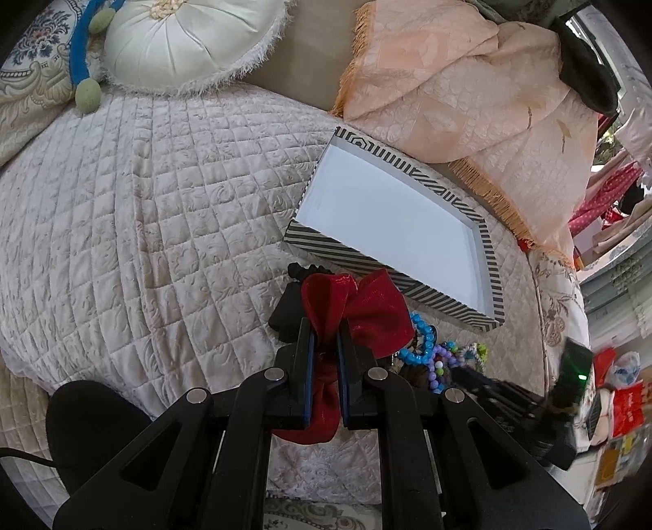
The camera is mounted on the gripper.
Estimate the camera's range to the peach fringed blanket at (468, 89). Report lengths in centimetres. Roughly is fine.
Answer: That's 35 centimetres.
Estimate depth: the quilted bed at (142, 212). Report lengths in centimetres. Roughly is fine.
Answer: The camera is 21 centimetres from the quilted bed at (142, 212).
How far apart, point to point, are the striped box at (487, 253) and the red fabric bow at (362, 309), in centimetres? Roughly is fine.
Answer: Around 38 centimetres, point to point.
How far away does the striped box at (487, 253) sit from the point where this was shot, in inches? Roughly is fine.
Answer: 15 inches from the camera.
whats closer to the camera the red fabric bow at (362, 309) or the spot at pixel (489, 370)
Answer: It's the red fabric bow at (362, 309).
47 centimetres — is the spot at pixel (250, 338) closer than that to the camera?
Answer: Yes
